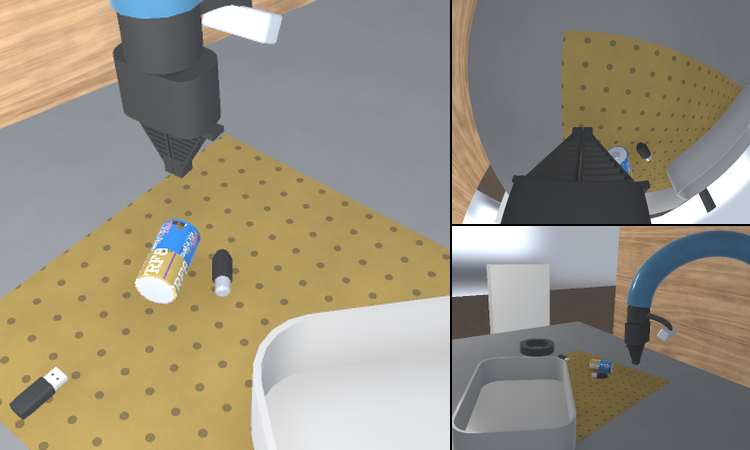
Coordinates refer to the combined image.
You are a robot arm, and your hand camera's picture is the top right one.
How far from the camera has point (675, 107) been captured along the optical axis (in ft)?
0.479

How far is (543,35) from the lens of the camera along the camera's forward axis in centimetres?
9.5

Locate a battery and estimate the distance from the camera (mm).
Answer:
(621, 158), 148 mm

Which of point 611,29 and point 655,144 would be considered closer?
point 611,29

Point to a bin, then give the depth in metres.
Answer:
(718,145), 0.145 metres

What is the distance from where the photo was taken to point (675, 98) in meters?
0.139

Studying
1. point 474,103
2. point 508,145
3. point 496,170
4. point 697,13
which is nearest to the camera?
point 697,13

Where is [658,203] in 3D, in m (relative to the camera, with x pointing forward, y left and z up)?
(0.374, -0.244, -0.380)

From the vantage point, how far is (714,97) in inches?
5.65

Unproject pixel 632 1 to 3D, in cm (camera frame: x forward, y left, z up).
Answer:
(8.4, -3.3, 10.9)

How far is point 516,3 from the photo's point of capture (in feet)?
0.233

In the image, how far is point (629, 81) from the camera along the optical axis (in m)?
0.125

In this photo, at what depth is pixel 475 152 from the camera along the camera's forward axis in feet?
1.028

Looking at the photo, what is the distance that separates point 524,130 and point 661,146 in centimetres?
21.0

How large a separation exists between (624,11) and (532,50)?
101 millimetres

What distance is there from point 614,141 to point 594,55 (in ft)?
0.368

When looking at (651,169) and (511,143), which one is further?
(651,169)

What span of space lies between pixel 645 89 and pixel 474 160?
26.24 inches

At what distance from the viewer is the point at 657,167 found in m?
0.212

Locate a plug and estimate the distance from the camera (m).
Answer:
(644,151), 0.158 m
